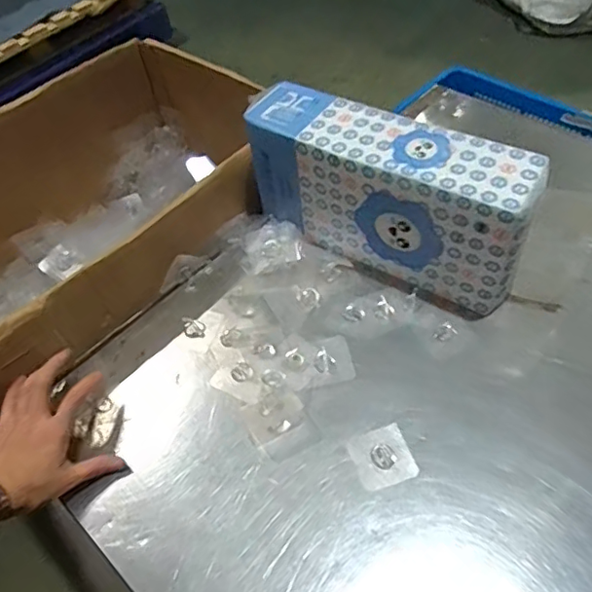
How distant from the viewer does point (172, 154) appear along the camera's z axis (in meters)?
1.022

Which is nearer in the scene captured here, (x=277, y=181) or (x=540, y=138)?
(x=277, y=181)

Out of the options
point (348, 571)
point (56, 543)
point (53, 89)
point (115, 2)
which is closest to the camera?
point (348, 571)

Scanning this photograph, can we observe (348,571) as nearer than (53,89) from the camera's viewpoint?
Yes

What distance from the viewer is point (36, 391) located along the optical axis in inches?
21.39

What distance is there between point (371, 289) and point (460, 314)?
106 millimetres

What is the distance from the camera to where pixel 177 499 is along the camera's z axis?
1.715ft

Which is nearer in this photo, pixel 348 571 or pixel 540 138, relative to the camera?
pixel 348 571

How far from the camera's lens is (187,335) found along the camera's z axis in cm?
63.9

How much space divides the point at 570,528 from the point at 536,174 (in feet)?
1.047

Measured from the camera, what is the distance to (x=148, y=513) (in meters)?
0.516

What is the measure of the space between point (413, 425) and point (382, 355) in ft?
0.289

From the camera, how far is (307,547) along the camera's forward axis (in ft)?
1.585

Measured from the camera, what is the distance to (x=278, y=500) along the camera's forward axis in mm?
513

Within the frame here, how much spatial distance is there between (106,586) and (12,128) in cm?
100.7

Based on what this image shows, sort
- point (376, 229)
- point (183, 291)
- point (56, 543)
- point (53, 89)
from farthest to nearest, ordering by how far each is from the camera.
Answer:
point (56, 543) → point (53, 89) → point (183, 291) → point (376, 229)

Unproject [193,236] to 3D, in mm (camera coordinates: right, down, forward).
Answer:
(-126, -73, 674)

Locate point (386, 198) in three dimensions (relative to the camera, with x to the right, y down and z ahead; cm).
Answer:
(9.5, -10.3, 58.0)

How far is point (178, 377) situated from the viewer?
60.3 centimetres

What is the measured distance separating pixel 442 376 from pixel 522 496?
0.135m

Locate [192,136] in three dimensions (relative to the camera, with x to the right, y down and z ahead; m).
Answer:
(-0.200, -0.307, 1.062)

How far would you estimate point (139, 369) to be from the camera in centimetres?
62.5

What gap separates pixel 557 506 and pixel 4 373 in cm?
54.8
